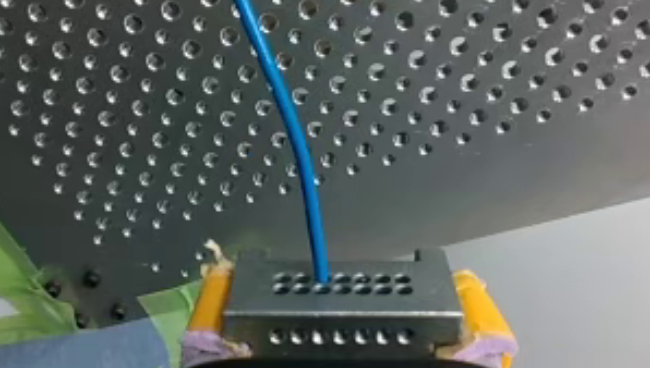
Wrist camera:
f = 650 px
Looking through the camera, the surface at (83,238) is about 39 centimeters away.
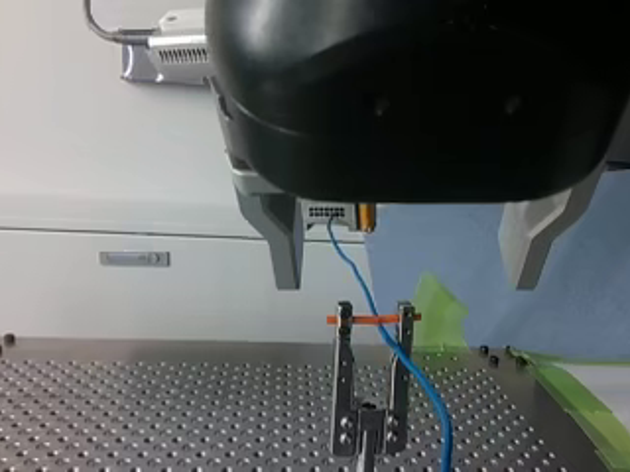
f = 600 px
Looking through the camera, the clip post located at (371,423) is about 24 centimeters away.
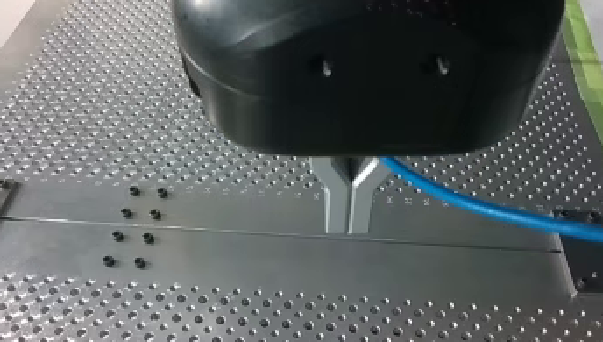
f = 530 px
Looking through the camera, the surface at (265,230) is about 54 centimeters away.
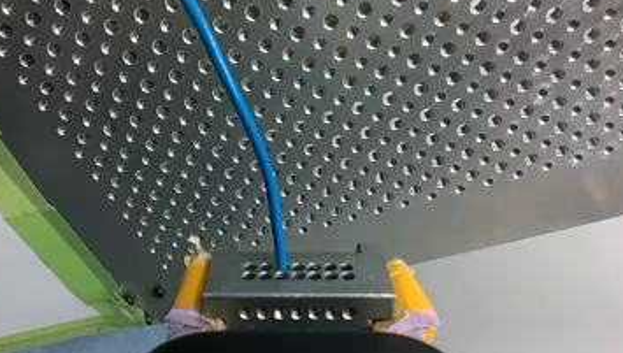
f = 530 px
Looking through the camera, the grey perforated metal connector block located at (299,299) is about 12 centimeters away.
